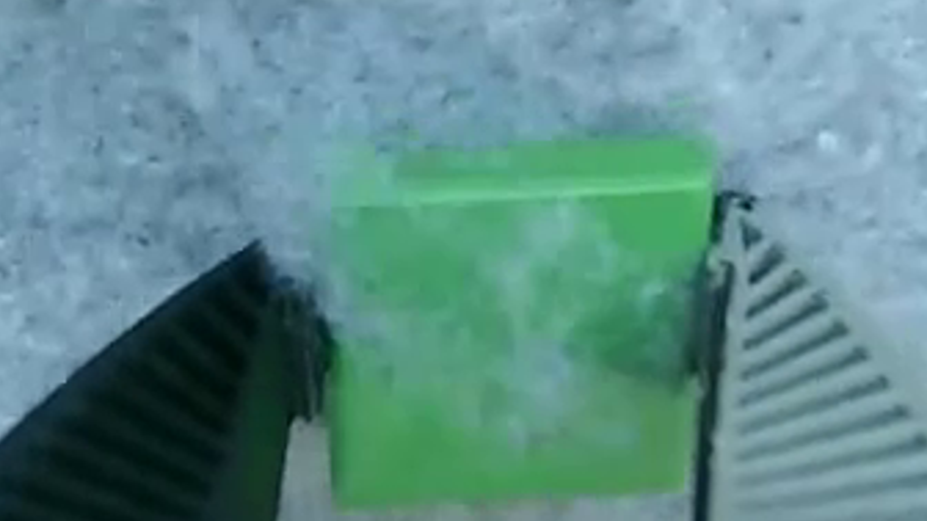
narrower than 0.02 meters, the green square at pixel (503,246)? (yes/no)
no
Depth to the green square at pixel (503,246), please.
111 millimeters
